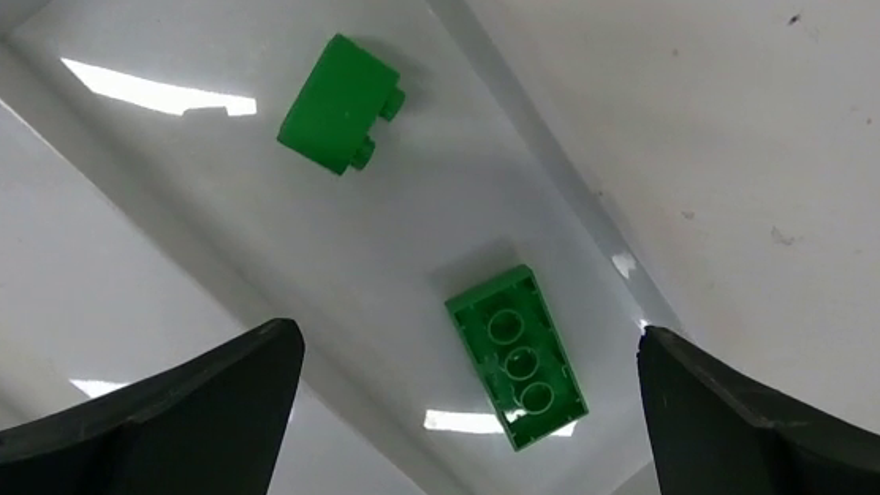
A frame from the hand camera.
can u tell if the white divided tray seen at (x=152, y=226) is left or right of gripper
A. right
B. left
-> B
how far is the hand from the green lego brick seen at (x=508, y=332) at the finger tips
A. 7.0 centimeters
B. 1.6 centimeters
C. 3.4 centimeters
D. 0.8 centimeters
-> A
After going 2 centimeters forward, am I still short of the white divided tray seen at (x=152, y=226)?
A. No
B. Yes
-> B
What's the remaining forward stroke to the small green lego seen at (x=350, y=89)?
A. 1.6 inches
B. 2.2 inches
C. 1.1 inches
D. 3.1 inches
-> B
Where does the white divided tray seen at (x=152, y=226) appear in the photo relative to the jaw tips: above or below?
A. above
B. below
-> A
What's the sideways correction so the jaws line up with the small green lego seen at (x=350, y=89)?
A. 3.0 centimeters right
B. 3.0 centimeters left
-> B
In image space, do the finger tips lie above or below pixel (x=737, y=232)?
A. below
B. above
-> A
